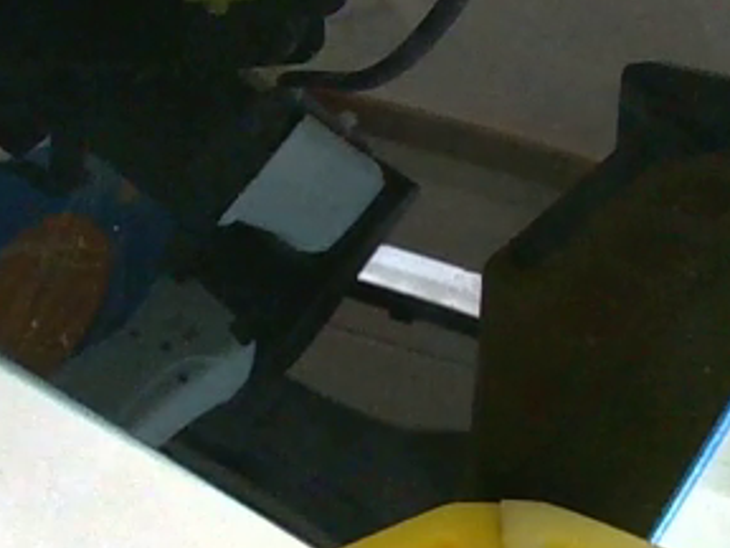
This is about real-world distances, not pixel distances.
The segment joining point (272, 52) and point (536, 62) has a length of 23 mm.
Point (211, 435) appears at a camera distance of 106 mm.
From where the picture was taken, point (272, 52) is about 85 mm away.
The real-world distance between point (447, 503) and point (84, 72) is approximately 53 mm.
In camera coordinates, point (59, 110) has a depth of 96 mm.
Comparing point (536, 62) and point (447, 503), the more distant object is point (447, 503).
The direct distance between point (629, 513) and point (211, 435) works out to 43 mm.
Point (629, 513) has a depth from the camera of 90 mm.
